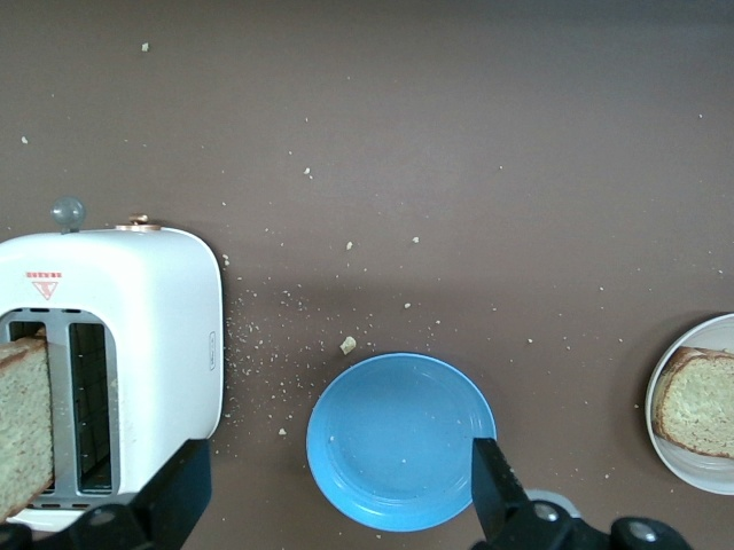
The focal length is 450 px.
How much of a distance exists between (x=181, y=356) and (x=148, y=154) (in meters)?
0.22

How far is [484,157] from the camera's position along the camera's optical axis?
445 mm

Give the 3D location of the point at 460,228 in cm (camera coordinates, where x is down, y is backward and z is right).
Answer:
(-5.3, -45.5, 9.1)

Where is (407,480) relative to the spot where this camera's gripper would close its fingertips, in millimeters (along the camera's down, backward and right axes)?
(158, -320, 51)

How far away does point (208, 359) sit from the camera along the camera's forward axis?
0.42 m

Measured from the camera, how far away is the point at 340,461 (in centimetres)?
48.1

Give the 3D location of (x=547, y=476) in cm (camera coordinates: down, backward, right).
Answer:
(21.8, -48.9, 19.6)

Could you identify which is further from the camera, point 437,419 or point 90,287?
point 437,419

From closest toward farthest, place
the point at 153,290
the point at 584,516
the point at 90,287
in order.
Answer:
the point at 90,287 < the point at 153,290 < the point at 584,516

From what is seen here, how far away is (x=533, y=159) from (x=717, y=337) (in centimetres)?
26.9

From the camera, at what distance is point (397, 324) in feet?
1.53

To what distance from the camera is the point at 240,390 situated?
1.565 feet

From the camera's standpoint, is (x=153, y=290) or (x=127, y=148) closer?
(x=153, y=290)

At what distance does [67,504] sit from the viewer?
32.3 cm

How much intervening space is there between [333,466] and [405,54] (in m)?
0.43

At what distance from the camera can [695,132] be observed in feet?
1.45

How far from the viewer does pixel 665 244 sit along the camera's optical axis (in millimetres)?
456

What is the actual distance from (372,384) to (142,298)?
24.3cm

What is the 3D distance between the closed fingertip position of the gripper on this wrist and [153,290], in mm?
222

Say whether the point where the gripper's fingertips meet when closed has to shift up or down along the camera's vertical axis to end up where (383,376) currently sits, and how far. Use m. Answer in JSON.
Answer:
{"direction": "down", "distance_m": 0.038}

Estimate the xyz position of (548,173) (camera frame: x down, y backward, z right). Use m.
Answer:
(-0.108, -0.447, 0.180)

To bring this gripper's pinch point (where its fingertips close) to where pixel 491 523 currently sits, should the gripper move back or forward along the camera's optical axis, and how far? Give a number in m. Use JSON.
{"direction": "back", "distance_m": 0.043}

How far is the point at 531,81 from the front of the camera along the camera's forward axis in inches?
17.16

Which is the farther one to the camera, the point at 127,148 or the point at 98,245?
the point at 127,148

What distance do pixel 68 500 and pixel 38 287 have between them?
0.521ft

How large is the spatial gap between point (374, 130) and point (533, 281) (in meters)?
0.23

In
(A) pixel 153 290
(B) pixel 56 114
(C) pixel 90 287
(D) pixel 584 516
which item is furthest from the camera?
(D) pixel 584 516
